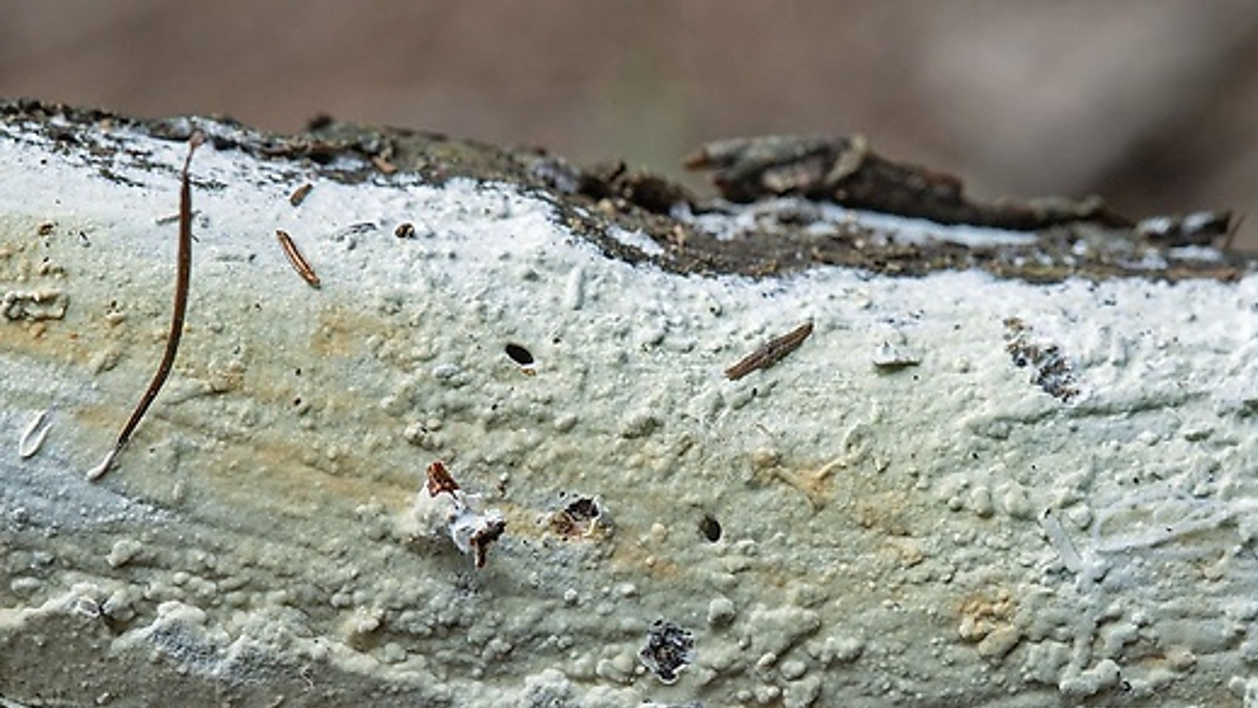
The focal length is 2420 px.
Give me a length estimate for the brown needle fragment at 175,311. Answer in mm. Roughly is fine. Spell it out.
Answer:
Fifteen millimetres.
